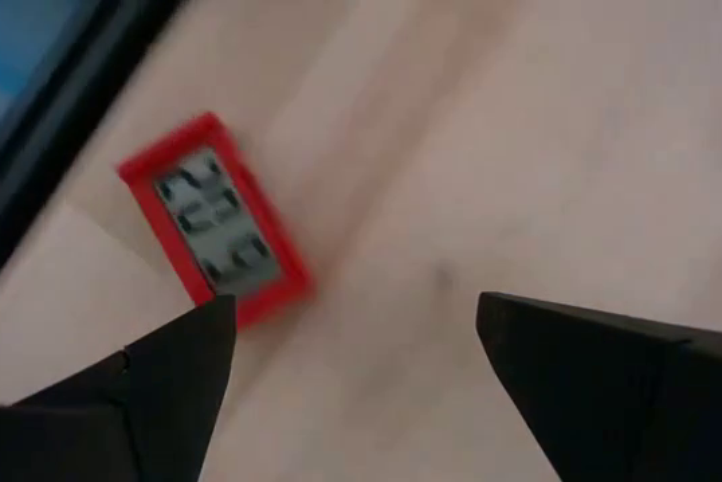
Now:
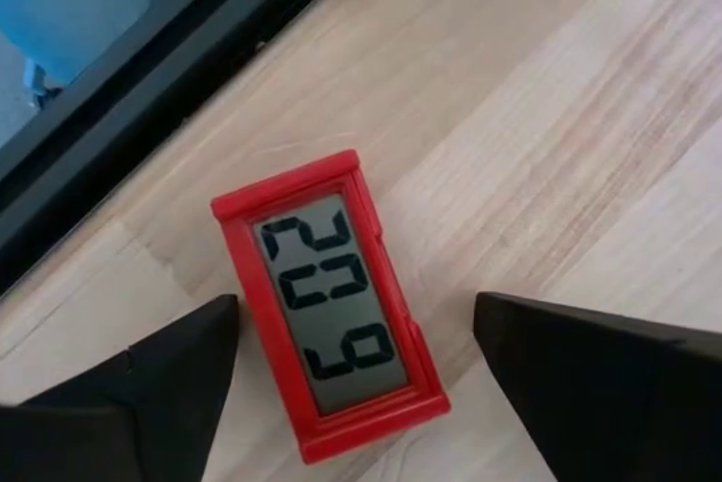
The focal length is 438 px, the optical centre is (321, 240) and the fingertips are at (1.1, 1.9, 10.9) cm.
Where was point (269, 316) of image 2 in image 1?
[174, 242]
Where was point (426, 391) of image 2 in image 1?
[294, 277]
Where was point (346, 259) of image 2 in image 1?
[222, 192]
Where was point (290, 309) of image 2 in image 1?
[189, 236]
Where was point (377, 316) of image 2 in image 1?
[251, 230]
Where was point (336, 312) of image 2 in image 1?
[223, 233]
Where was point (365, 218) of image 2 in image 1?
[229, 160]
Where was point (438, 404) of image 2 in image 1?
[303, 285]
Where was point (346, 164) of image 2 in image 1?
[206, 124]
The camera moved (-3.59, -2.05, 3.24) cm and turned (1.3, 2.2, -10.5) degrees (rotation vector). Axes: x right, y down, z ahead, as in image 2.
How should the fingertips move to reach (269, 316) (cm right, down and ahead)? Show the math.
Same point in image 1: (174, 242)
Lens distortion: small
Without the rotation = (174, 242) rotated by (-1.3, -2.2, 10.5) degrees = (156, 223)
Parallax in x = 156 - 269 = -113 px
Pixels from centre = 156 - 321 = -165 px
Depth = (focal length * move right - pixels from centre * move ahead) / parallax = (438 * (-3.59) - (-165) * 3.24) / (-113) = (-1572.42 - (-534.6)) / (-113) = -1037.82 / (-113) = 9.2 cm
Right of the camera = (x - centre x) * depth / focal length = (269 - 321) * 9.2 / 438 = -1.1 cm
Down from the camera = (y - centre y) * depth / focal length = (316 - 240) * 9.2 / 438 = 1.6 cm
From the fingertips = (right, down, depth) - fingertips = (-1.1, 1.6, 9.2) - (1.1, 1.9, 10.9) = (-2.2, -0.3, -1.7) cm
Between the fingers? maybe
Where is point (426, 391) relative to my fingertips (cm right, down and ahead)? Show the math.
Same point in image 1: (294, 277)
Lens distortion: small
Without the rotation = (294, 277) rotated by (-1.3, -2.2, 10.5) degrees = (270, 280)
Parallax in x = 270 - 426 = -156 px
Pixels from centre = 270 - 321 = -51 px
Depth = (focal length * move right - pixels from centre * move ahead) / parallax = (438 * (-3.59) - (-51) * 3.24) / (-156) = (-1572.42 - (-165.24)) / (-156) = -1407.18 / (-156) = 9.0 cm
Right of the camera = (x - centre x) * depth / focal length = (426 - 321) * 9.0 / 438 = 2.2 cm
Down from the camera = (y - centre y) * depth / focal length = (391 - 240) * 9.0 / 438 = 3.1 cm
From the fingertips = (right, down, depth) - fingertips = (2.2, 3.1, 9.0) - (1.1, 1.9, 10.9) = (1.1, 1.2, -1.9) cm
Between the fingers? yes
